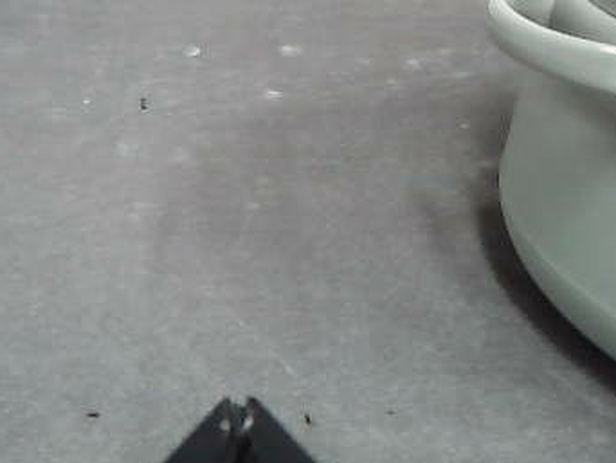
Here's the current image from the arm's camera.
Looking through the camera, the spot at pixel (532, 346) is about 31.3 cm away.
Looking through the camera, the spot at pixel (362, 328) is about 31.8 cm away.
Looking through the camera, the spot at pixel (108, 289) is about 33.0 cm away.
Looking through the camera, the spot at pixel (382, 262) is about 35.6 cm away.
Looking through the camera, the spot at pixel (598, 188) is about 26.5 cm away.
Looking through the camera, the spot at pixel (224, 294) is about 33.1 cm away.
